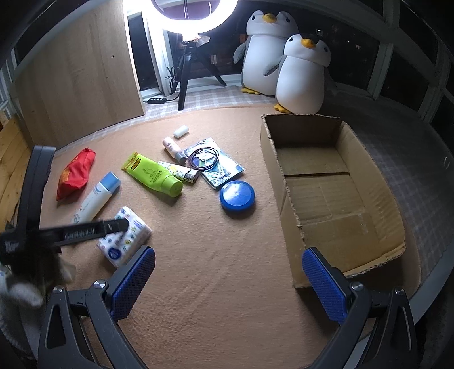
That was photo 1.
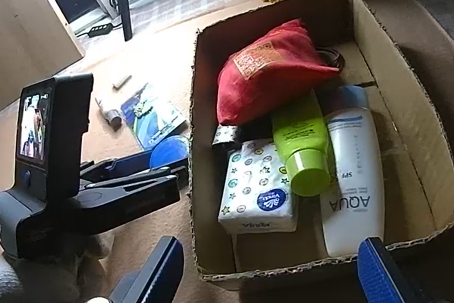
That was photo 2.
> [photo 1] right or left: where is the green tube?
left
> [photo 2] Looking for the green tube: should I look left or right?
right
